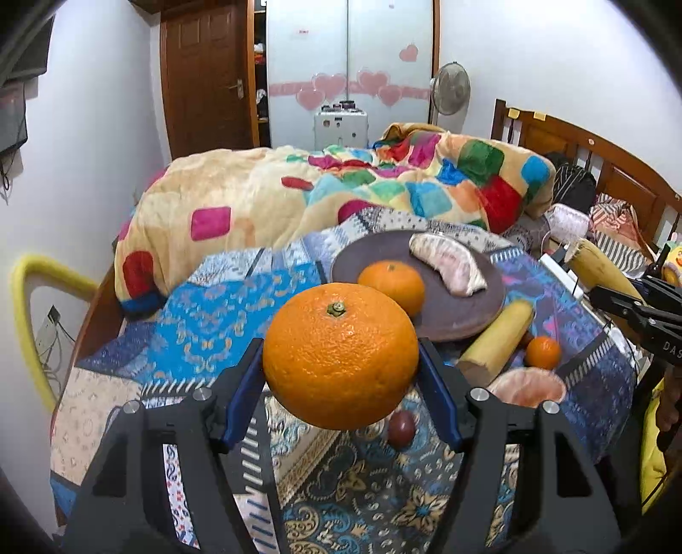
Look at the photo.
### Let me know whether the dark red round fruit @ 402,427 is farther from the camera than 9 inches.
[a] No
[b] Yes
[a]

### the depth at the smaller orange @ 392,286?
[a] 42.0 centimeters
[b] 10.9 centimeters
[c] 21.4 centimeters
[c]

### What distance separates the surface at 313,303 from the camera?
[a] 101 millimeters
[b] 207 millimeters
[a]

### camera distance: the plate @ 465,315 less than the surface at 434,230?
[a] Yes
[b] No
[a]

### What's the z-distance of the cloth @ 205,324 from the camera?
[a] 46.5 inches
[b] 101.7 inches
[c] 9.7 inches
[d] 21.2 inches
[c]

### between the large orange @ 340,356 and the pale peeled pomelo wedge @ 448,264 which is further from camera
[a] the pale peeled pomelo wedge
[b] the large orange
[a]

